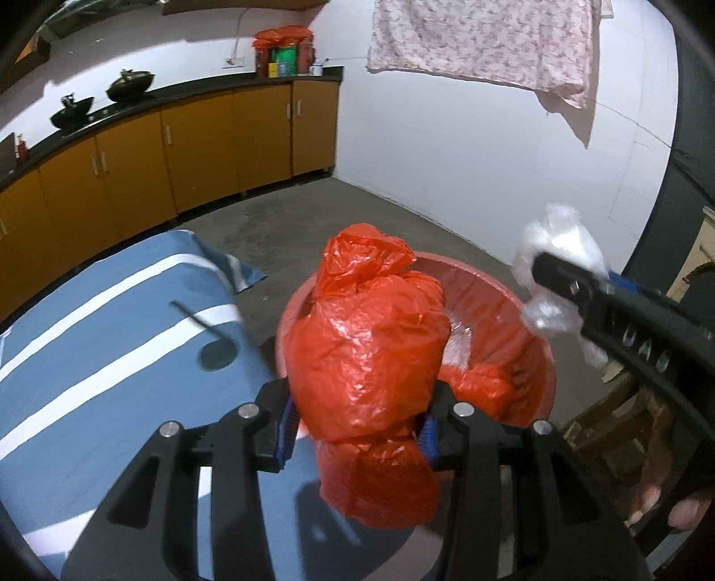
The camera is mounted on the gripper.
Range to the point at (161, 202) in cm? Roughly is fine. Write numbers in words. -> one hundred eighteen centimetres
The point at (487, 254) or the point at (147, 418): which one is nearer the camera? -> the point at (147, 418)
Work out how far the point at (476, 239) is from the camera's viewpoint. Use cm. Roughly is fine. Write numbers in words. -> one hundred thirty-five centimetres
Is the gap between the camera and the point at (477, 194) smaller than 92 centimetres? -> no
